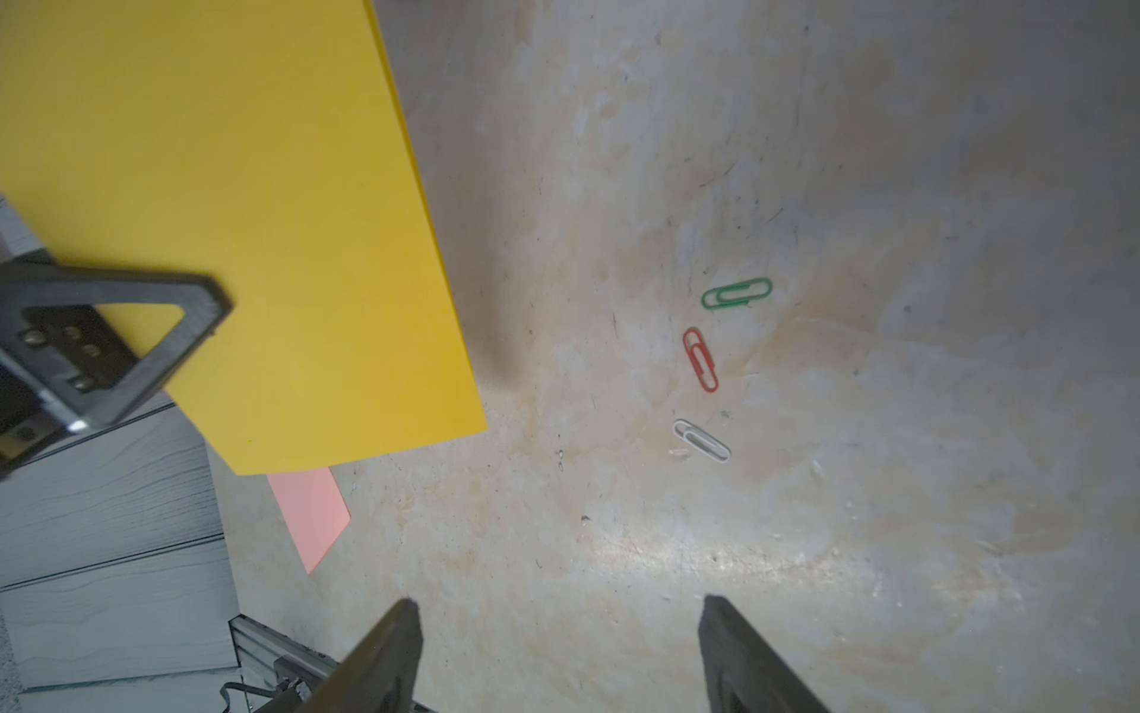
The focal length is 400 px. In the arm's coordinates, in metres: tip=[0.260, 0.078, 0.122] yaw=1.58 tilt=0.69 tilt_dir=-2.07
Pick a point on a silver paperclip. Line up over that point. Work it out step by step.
Silver paperclip: at (700, 439)
Where the gripper would land: (705, 467)
Offset right in the image ≈ -0.002 m
Offset up in the image ≈ 0.011 m
Image right, in the arm's axes = (cos(yaw), sin(yaw)) = (cos(1.58), sin(1.58)) = (-0.009, 1.000)
Image up, in the arm's axes = (-sin(yaw), cos(yaw)) = (-1.000, -0.009)
Move = offset right × image right + offset up × image up = -0.002 × (-0.009, 1.000) + 0.011 × (-1.000, -0.009) = (-0.011, -0.002) m
New position = tip + move = (0.260, 0.078) + (-0.011, -0.002) = (0.249, 0.076) m
Distance to move = √((-0.011)² + (-0.002)²) = 0.011 m
Lined up before the move (within 0.02 m)? 0.011 < 0.02, so yes
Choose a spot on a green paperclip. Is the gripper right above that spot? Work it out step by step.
Green paperclip: at (737, 292)
Where the gripper would land: (705, 467)
Offset right in the image ≈ 0.010 m
Offset up in the image ≈ 0.073 m
Image right, in the arm's axes = (cos(yaw), sin(yaw)) = (cos(1.58), sin(1.58)) = (-0.009, 1.000)
Image up, in the arm's axes = (-sin(yaw), cos(yaw)) = (-1.000, -0.009)
Move = offset right × image right + offset up × image up = 0.010 × (-0.009, 1.000) + 0.073 × (-1.000, -0.009) = (-0.073, 0.009) m
New position = tip + move = (0.260, 0.078) + (-0.073, 0.009) = (0.187, 0.087) m
Distance to move = √((-0.073)² + 0.009²) = 0.074 m
Lined up (within 0.02 m)? 0.074 ≥ 0.02, so no
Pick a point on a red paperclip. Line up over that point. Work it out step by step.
Red paperclip: at (700, 360)
Where the gripper would land: (705, 467)
Offset right in the image ≈ -0.004 m
Offset up in the image ≈ 0.045 m
Image right, in the arm's axes = (cos(yaw), sin(yaw)) = (cos(1.58), sin(1.58)) = (-0.009, 1.000)
Image up, in the arm's axes = (-sin(yaw), cos(yaw)) = (-1.000, -0.009)
Move = offset right × image right + offset up × image up = -0.004 × (-0.009, 1.000) + 0.045 × (-1.000, -0.009) = (-0.045, -0.004) m
New position = tip + move = (0.260, 0.078) + (-0.045, -0.004) = (0.215, 0.074) m
Distance to move = √((-0.045)² + (-0.004)²) = 0.045 m
Lined up before the move (within 0.02 m)? 0.045 ≥ 0.02, so no
